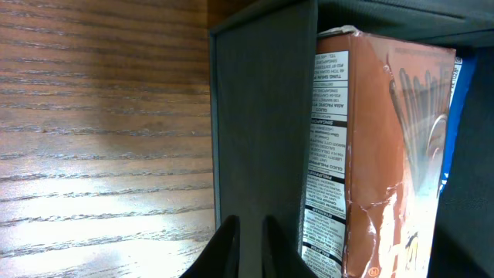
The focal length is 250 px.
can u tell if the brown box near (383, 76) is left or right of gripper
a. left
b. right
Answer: b
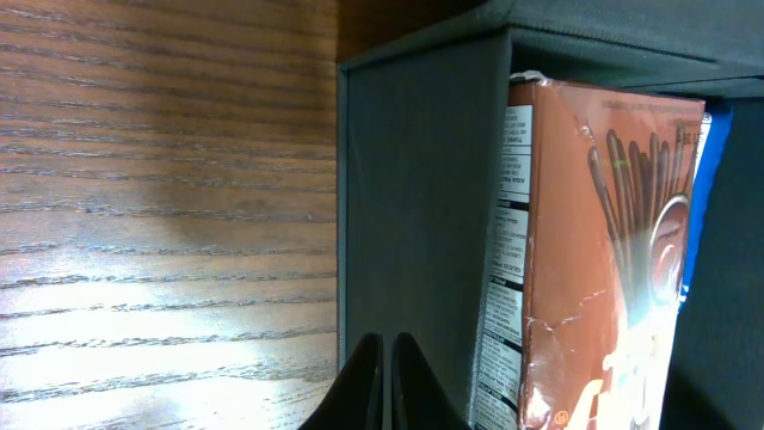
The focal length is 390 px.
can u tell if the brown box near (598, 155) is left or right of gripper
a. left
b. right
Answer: b
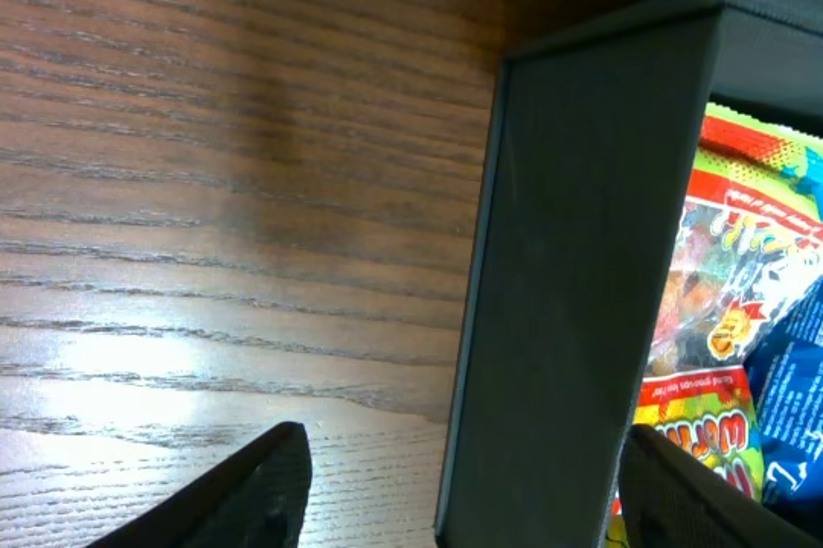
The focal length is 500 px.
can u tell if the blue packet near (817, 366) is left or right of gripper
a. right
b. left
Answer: a
